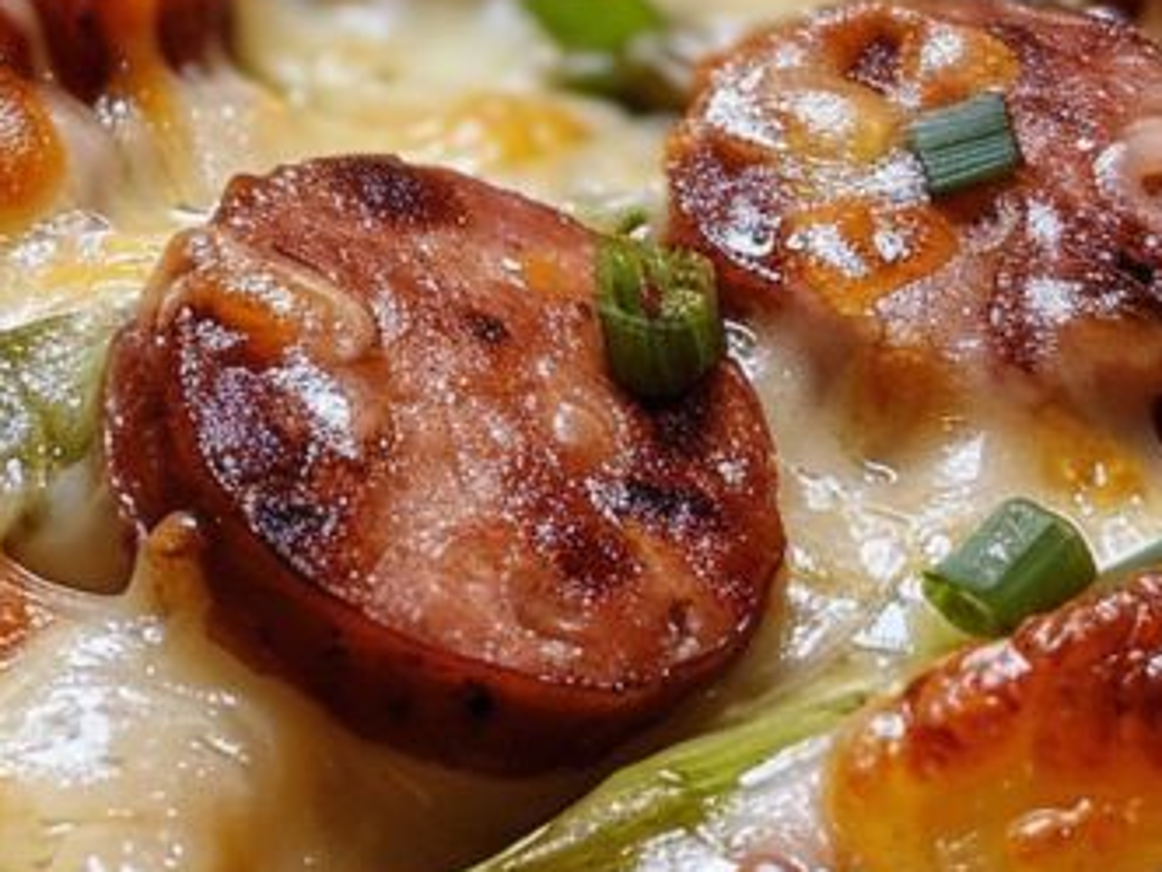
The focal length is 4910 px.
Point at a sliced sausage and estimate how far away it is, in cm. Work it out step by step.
Position in the image: (435, 464)
Opposite edges: (169, 260), (715, 674)
Size in pixels = sqrt((715 - 169)^2 + (674 - 260)^2) = 685 px
Actual size: about 3.2 cm
Depth = focal length * actual size / size in pixels = 4910 * 3.2 / 685 = 22.9 cm
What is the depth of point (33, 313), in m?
0.247
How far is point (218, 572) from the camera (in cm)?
22.7
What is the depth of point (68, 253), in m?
0.253
